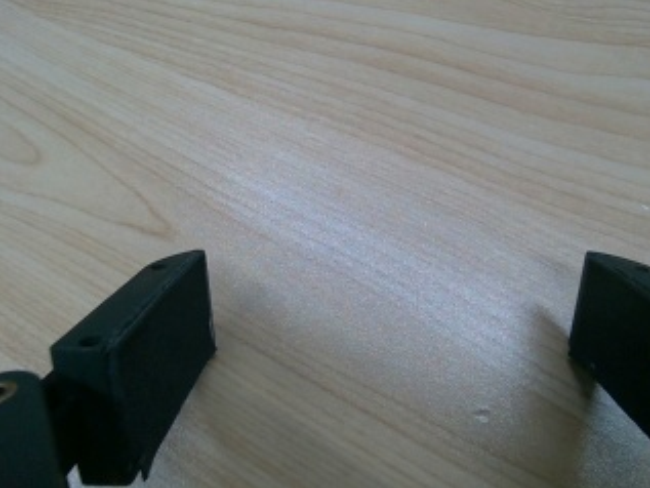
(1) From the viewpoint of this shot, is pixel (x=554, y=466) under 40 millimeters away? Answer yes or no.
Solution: No
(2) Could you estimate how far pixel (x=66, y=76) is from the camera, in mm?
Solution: 147
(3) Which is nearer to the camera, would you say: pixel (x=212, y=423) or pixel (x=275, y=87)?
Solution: pixel (x=212, y=423)
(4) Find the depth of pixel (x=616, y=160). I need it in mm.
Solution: 121
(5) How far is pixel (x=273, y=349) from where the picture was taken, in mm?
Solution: 102
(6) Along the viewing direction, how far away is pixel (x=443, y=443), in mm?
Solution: 91
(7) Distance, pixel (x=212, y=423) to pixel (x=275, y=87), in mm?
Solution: 99
